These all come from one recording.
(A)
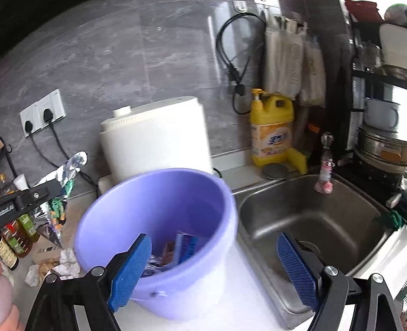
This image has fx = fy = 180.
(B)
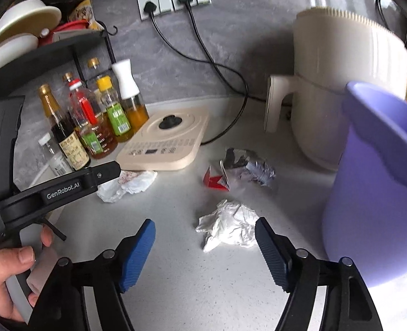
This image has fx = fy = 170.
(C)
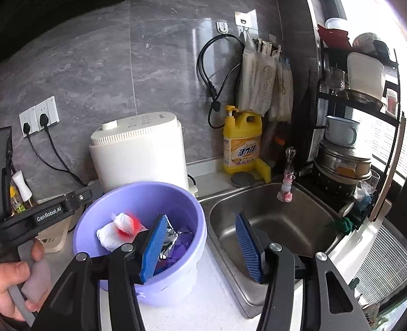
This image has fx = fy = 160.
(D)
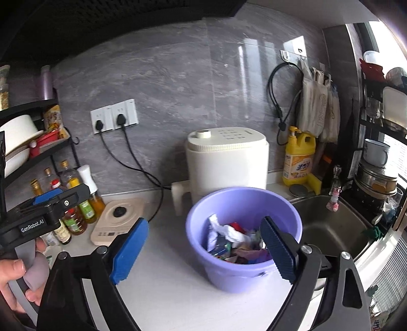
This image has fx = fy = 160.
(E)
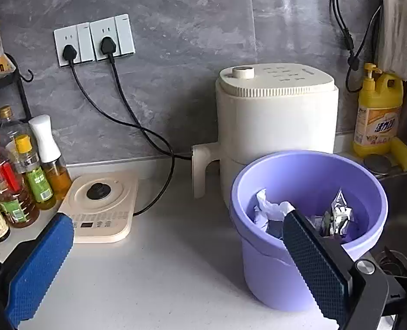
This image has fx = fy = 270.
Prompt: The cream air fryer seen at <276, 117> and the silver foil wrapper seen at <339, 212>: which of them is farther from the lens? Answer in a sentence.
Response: The cream air fryer sits farther back.

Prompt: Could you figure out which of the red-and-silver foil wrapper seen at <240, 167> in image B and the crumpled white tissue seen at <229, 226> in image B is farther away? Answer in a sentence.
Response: The red-and-silver foil wrapper is further away.

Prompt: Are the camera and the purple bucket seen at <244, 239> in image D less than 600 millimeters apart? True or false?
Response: True.

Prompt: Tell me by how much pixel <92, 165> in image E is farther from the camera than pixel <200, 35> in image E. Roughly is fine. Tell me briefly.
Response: by 123 millimeters

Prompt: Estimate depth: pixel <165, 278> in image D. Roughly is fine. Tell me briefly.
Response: Looks like 302 millimeters.

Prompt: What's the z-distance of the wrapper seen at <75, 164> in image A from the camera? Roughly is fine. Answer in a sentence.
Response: That's 179 millimeters.

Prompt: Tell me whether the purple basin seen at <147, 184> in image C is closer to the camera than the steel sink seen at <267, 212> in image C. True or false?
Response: True.

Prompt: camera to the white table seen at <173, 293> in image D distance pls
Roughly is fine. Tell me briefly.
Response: Somewhere near 267 millimeters.

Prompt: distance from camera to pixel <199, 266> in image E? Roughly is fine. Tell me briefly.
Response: Around 414 millimeters.

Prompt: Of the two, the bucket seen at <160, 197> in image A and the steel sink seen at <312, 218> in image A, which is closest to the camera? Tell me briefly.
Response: Closer: the bucket

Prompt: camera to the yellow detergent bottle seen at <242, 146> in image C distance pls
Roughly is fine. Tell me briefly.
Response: Around 540 millimeters.

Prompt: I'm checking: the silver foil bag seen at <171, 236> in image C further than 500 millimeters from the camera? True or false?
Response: False.

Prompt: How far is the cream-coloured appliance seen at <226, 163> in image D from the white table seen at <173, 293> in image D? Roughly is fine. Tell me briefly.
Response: Best guess: 309 millimeters.

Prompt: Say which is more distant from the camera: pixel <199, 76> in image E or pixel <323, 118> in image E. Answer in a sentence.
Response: Pixel <199, 76> in image E is more distant.

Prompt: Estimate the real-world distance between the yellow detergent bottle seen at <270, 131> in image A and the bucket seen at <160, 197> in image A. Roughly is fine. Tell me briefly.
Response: ~376 millimeters

